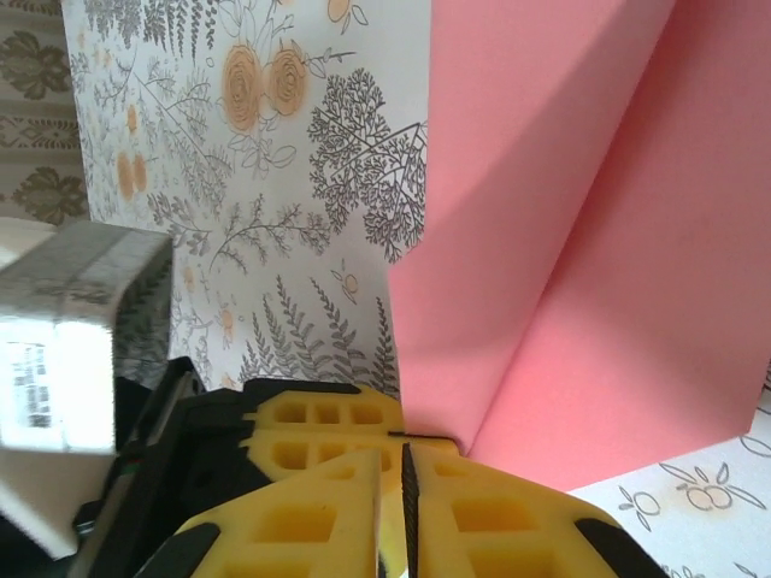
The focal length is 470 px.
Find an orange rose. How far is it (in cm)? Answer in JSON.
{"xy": [242, 77], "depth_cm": 22.3}
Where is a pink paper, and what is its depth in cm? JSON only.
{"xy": [639, 366], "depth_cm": 11.0}
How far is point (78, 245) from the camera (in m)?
0.104
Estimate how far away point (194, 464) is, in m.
0.130
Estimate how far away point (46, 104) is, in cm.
52.7
